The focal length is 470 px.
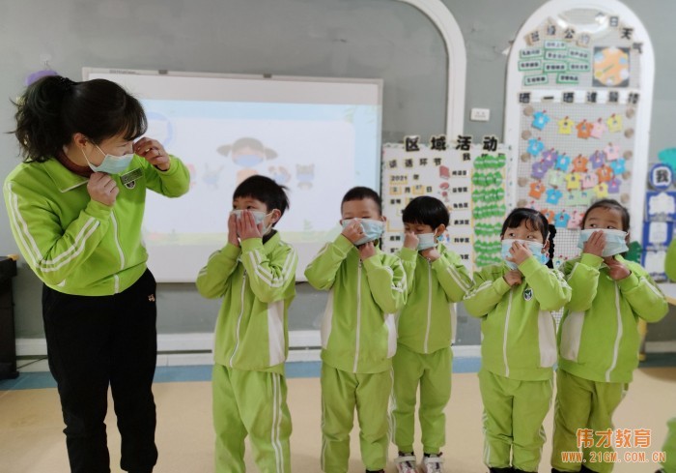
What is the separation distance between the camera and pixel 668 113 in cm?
321

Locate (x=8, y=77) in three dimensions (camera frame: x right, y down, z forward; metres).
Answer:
(-1.96, -0.94, 2.78)

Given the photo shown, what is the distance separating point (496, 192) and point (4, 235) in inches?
124

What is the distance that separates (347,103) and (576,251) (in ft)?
6.13

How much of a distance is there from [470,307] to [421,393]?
1.38 ft

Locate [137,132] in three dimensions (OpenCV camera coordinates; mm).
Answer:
(-581, -302, 1355)

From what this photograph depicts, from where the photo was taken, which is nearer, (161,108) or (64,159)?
(64,159)

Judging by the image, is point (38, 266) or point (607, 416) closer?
point (38, 266)

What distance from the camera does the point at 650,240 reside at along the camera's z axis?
3.27 metres

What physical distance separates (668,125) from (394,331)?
9.11 feet

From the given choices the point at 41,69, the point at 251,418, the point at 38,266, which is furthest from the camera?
the point at 41,69

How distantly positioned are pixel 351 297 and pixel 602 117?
245 cm

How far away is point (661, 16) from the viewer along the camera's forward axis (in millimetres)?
3121

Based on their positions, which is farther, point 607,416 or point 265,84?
point 265,84

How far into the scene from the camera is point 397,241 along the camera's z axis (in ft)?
10.2

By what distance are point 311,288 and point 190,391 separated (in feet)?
3.19

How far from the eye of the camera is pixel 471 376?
2877 mm

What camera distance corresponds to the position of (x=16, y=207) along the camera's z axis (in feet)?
4.02

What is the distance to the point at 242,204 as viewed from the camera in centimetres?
161

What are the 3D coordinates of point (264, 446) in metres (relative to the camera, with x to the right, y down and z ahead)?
(-0.25, 0.71, 1.59)

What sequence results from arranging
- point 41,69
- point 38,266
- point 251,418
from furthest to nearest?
point 41,69 → point 251,418 → point 38,266

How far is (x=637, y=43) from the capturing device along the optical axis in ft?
10.2

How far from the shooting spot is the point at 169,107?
2.85m
